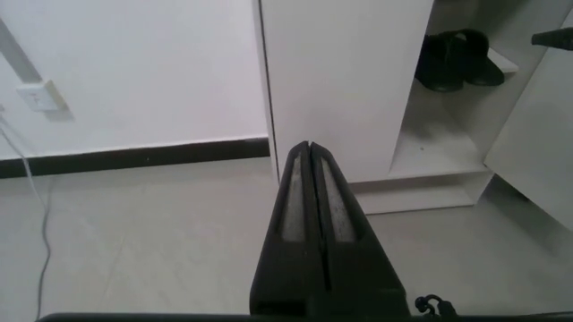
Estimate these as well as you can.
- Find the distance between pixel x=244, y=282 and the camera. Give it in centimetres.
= 55.9
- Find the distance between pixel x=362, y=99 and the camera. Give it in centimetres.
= 43.5
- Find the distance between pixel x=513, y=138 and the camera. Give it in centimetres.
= 49.6
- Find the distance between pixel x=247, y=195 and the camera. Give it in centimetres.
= 70.0
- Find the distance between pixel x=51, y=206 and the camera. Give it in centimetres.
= 70.5
